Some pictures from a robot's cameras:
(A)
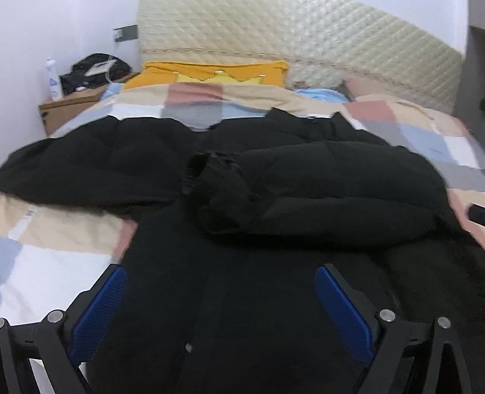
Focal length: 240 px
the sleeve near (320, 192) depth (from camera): 23 centimeters
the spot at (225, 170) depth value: 23 centimeters
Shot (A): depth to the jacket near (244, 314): 18 centimeters
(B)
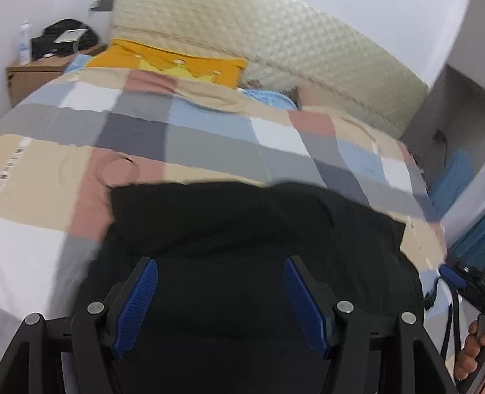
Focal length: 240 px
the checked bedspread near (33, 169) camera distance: 34 centimeters
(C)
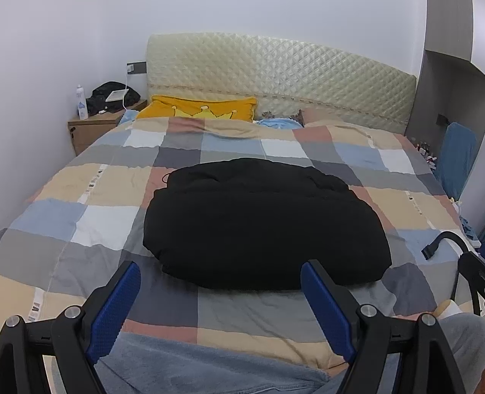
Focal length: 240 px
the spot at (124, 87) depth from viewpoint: 134 centimeters
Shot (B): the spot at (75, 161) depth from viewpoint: 40 centimeters
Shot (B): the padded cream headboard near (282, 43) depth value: 87 centimeters
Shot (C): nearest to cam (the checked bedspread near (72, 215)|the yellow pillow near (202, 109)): The checked bedspread
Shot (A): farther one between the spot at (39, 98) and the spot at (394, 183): The spot at (39, 98)
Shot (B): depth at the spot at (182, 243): 25 centimeters
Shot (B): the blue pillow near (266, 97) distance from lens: 91 centimeters
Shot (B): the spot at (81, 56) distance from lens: 69 centimeters
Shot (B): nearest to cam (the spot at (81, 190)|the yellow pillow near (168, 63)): The spot at (81, 190)
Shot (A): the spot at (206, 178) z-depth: 22 centimeters
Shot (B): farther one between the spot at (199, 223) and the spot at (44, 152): The spot at (44, 152)
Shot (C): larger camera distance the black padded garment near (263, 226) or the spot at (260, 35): The spot at (260, 35)
